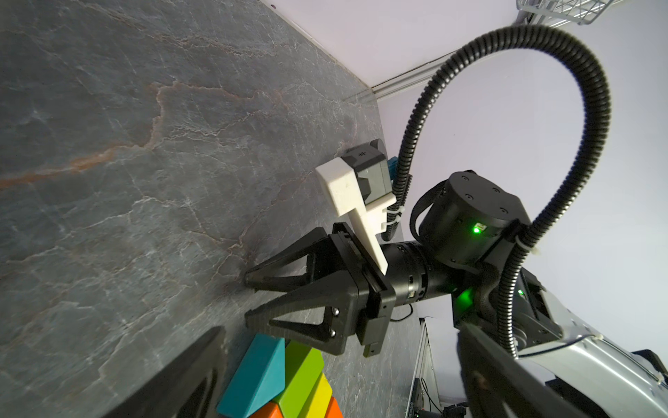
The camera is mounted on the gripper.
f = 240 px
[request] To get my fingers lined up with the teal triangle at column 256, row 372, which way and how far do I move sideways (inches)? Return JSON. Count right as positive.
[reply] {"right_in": -2.4}
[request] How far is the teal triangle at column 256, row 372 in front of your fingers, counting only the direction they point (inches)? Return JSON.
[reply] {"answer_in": 1.6}
